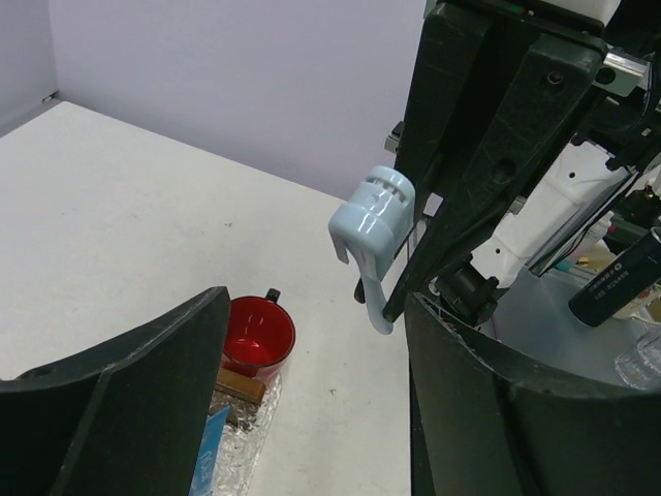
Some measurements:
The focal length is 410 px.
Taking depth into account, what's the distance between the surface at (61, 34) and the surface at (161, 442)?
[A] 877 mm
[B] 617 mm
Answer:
A
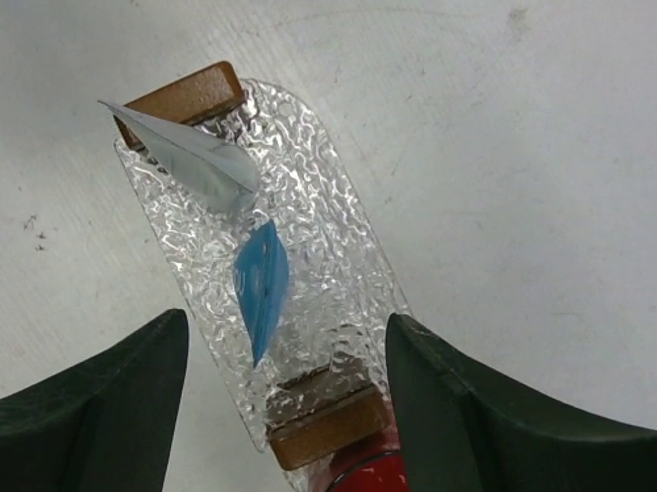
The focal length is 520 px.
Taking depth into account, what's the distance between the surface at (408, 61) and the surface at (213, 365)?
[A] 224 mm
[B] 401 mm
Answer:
A
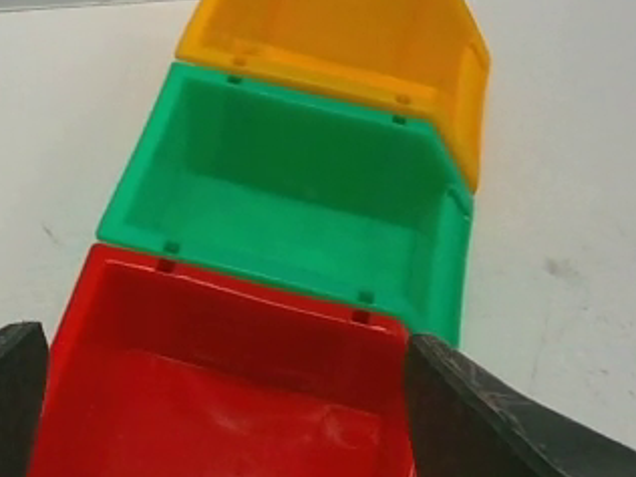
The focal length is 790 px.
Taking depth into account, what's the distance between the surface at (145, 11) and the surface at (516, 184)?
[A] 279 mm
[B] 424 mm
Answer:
A
